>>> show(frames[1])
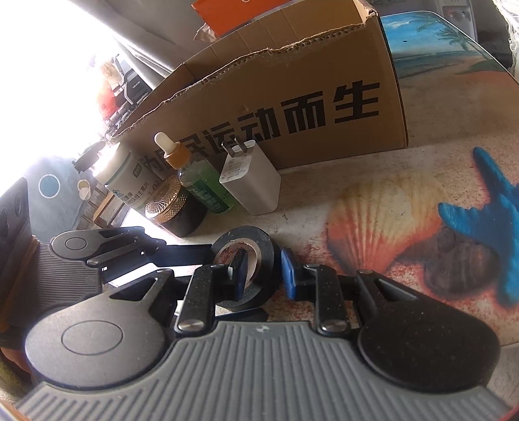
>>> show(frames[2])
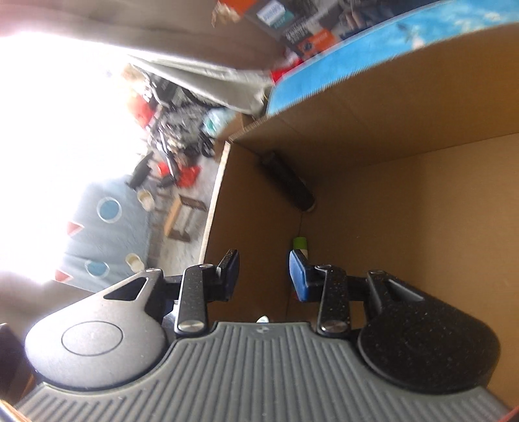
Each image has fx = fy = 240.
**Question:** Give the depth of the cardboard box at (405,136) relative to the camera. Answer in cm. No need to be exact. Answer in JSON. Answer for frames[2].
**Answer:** {"answer_cm": 19}

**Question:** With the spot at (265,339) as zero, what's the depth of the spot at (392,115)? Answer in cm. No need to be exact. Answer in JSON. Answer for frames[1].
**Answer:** {"answer_cm": 10}

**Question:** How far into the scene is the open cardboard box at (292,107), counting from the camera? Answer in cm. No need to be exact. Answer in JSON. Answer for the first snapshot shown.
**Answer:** {"answer_cm": 17}

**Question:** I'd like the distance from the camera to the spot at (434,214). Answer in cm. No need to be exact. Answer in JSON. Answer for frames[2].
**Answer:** {"answer_cm": 18}

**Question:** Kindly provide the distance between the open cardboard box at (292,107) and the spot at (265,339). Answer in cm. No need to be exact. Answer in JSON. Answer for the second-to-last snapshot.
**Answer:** {"answer_cm": 16}

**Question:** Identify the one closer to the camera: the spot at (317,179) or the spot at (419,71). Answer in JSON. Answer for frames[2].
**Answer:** {"answer": "spot at (419,71)"}

